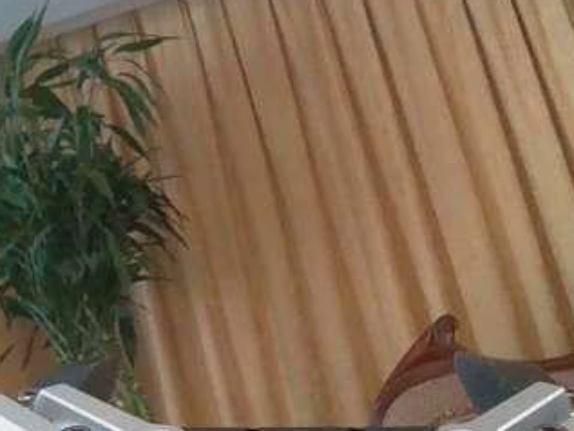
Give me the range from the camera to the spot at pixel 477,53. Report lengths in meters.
From the viewpoint of this photo, the spot at pixel 477,53 is 2.66 metres away.

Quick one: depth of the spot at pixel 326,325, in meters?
Looking through the camera, the spot at pixel 326,325 is about 2.68 metres away.

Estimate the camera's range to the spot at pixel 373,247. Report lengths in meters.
In camera coordinates, the spot at pixel 373,247 has a depth of 2.67 metres.

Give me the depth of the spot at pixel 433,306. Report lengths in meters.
The camera sees the spot at pixel 433,306 at a depth of 2.60 metres.

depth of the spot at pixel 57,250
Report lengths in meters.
As far as I can tell, the spot at pixel 57,250 is 2.03 metres from the camera.

